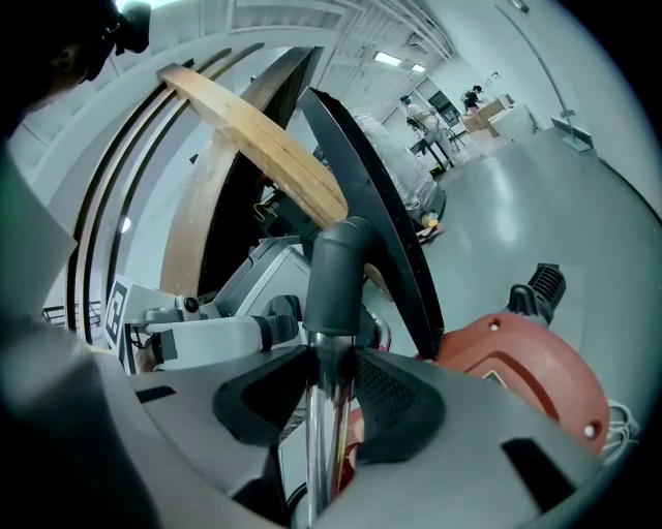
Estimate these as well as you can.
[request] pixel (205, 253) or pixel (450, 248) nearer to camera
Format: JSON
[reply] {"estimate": "pixel (205, 253)"}
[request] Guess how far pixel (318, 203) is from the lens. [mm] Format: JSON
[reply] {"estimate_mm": 583}
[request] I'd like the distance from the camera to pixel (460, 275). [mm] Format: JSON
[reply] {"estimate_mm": 609}
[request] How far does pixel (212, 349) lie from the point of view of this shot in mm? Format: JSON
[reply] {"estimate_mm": 77}
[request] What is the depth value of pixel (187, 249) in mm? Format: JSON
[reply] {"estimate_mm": 513}
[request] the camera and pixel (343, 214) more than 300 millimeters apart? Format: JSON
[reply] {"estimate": true}
